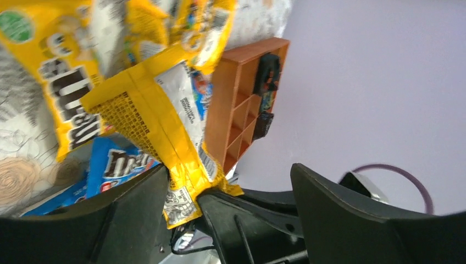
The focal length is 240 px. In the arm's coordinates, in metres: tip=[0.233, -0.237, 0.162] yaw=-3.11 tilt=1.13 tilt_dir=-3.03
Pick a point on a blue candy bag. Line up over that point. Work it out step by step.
Blue candy bag: pixel (118, 163)
Where the gripper would land: (200, 152)
Error right in the picture ≈ -0.006 m
Error up in the picture ≈ -0.061 m
Picture right, in the arm's axes = (cos(yaw), sin(yaw)) = (cos(-3.11), sin(-3.11)) = (-1.000, -0.032)
Picture up, in the arm's axes = (-sin(yaw), cos(yaw)) = (0.032, -1.000)
Move = error right * picture right + error up * picture up = -0.006 * (-1.000, -0.032) + (-0.061) * (0.032, -1.000) = (0.004, 0.061) m
New position = tip + move = (0.233, -0.237) + (0.004, 0.061) = (0.237, -0.176) m
Length of the move = sqrt(0.004^2 + 0.061^2) = 0.061 m
Lined up already (within 0.02 m)? 0.061 >= 0.02, so no
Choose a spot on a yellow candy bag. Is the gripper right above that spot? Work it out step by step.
Yellow candy bag: pixel (44, 37)
Where the gripper would land: (200, 152)
Error right in the picture ≈ -0.002 m
Error up in the picture ≈ 0.058 m
Picture right, in the arm's axes = (cos(yaw), sin(yaw)) = (cos(-3.11), sin(-3.11)) = (-1.000, -0.032)
Picture up, in the arm's axes = (-sin(yaw), cos(yaw)) = (0.032, -1.000)
Move = error right * picture right + error up * picture up = -0.002 * (-1.000, -0.032) + 0.058 * (0.032, -1.000) = (0.004, -0.058) m
New position = tip + move = (0.233, -0.237) + (0.004, -0.058) = (0.237, -0.295) m
Length of the move = sqrt(0.004^2 + (-0.058)^2) = 0.058 m
Lined up (within 0.02 m)? 0.058 >= 0.02, so no
